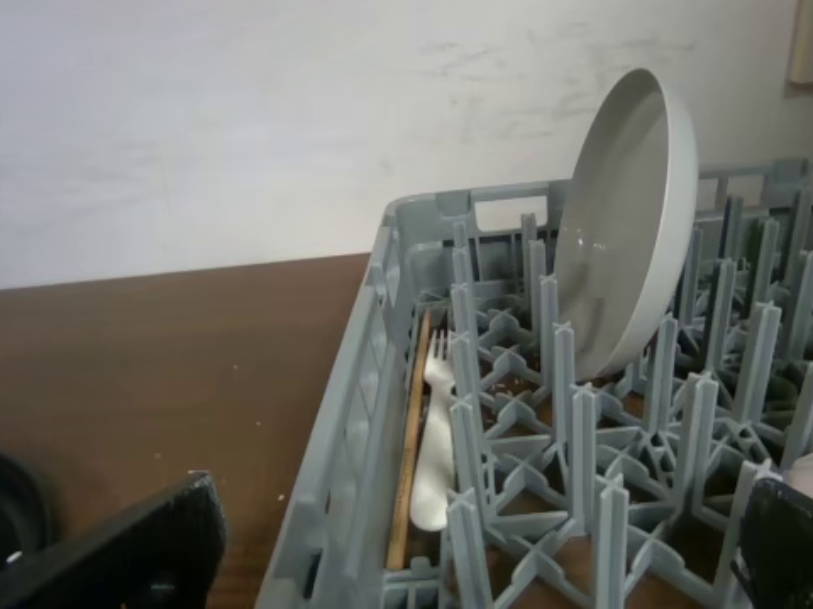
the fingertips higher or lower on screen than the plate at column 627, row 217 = lower
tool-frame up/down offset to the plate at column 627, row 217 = 1.0 inches down
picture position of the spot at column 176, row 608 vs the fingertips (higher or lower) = lower
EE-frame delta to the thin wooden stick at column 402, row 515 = 1.6 inches to the left; 5.6 inches down; 5.3 inches forward
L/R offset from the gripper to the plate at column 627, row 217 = 3.6 inches to the right
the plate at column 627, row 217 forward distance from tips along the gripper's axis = 10.7 inches
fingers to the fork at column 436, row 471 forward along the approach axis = 6.3 inches
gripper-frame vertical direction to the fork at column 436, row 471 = down
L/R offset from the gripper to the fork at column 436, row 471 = 1.0 inches to the left
